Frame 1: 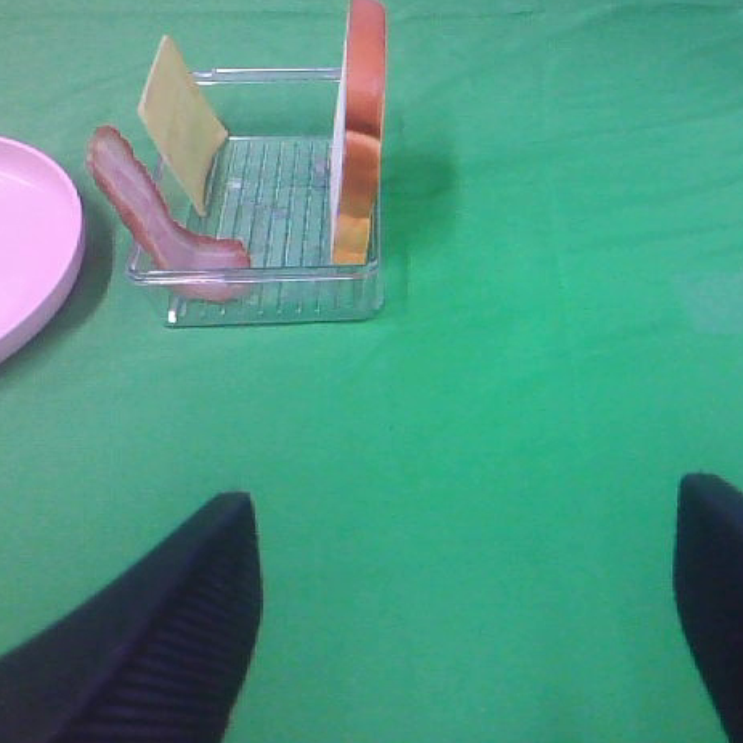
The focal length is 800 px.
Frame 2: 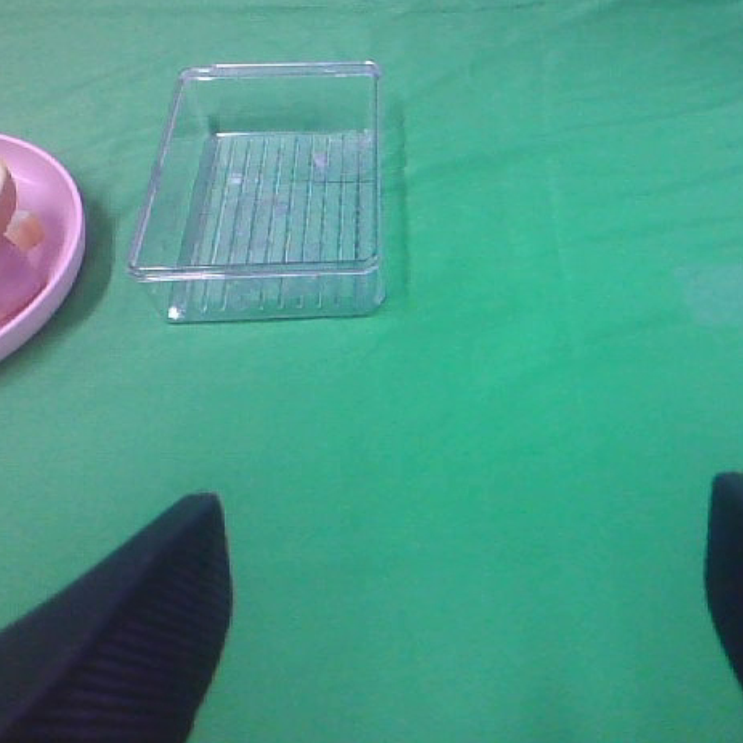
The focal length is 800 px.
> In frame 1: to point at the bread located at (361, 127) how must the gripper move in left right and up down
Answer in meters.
0.042 to the left / 0.022 up
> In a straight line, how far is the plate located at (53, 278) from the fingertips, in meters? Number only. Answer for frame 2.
0.391
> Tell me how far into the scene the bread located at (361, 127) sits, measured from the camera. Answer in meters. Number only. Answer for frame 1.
0.414
